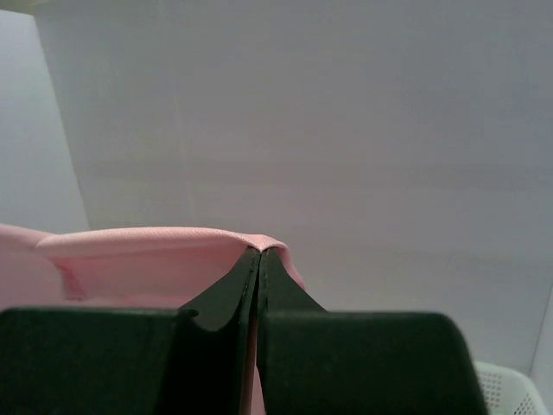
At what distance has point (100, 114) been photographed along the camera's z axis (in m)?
0.899

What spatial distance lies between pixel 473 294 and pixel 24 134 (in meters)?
1.147

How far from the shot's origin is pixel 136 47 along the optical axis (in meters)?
0.798

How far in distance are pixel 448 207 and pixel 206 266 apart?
2.141 feet

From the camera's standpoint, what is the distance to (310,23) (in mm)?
658

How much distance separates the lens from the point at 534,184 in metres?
0.625

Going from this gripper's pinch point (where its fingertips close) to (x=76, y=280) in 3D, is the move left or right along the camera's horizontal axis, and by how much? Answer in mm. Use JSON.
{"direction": "left", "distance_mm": 115}

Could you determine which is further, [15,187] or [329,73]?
[15,187]

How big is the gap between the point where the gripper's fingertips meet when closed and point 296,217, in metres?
0.665

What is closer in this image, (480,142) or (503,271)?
(480,142)

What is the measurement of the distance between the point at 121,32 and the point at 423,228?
0.831 m

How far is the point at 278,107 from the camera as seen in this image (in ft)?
2.414

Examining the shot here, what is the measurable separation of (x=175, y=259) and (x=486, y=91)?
25.76 inches

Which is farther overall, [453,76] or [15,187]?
[15,187]

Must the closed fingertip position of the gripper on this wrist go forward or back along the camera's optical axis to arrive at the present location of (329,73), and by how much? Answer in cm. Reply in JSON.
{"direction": "forward", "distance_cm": 52.8}

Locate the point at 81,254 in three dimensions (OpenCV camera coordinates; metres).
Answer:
(-0.110, 0.024, 0.190)

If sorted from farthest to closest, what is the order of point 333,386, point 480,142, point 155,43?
point 155,43, point 480,142, point 333,386

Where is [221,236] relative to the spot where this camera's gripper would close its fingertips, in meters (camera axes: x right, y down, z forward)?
(-0.019, -0.006, 0.004)

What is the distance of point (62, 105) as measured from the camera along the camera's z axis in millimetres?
930

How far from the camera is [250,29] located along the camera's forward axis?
27.54 inches

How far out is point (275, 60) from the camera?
2.312 ft

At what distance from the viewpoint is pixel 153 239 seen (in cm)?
16.7

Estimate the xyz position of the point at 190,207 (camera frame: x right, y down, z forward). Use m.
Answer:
(-0.231, -0.013, 0.908)

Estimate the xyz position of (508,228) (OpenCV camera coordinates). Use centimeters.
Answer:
(46.1, 3.2, 66.6)

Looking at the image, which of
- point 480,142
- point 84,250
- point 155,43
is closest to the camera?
point 84,250

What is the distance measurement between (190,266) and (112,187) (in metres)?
0.918

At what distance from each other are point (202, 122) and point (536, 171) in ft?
2.289
